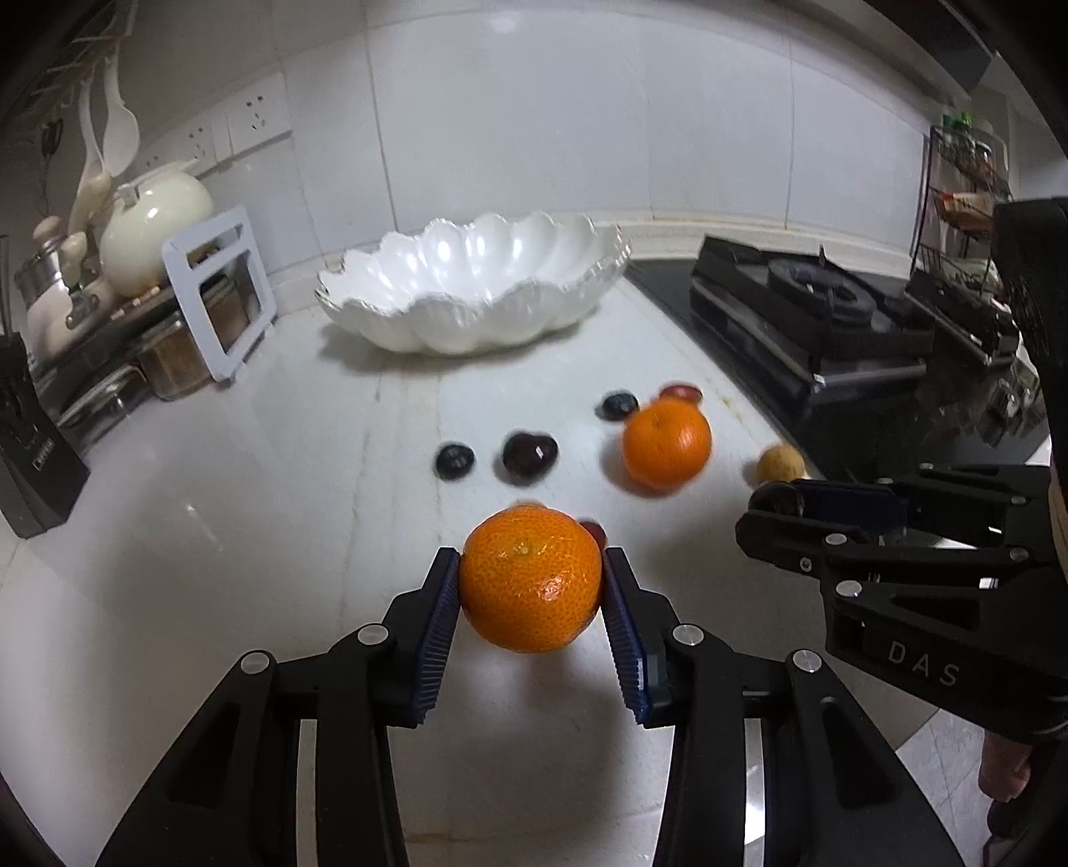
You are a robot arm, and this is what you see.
Q: Towing the dark berry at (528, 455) and the bigger orange at (528, 564) away from the lens together, is the bigger orange at (528, 564) the trailing one?
A: yes
Q: Would it be accurate to say the dark berry is farther from the camera than the bigger orange at (528, 564)?
A: yes
